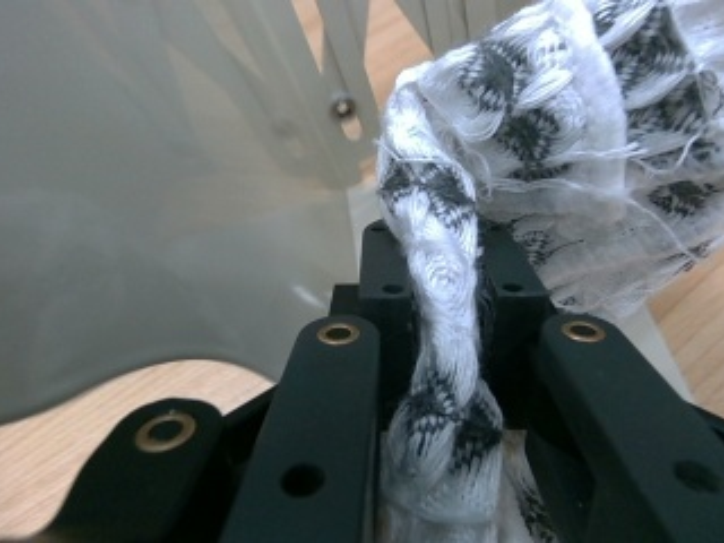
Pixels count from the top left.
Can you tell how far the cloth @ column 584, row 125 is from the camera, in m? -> around 0.083 metres
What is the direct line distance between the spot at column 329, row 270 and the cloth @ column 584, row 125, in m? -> around 0.114 metres
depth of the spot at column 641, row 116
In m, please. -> around 0.083 metres
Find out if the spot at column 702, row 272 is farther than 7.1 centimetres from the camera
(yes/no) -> yes
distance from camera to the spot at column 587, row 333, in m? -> around 0.073 metres
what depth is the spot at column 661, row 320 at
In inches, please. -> around 5.4 inches
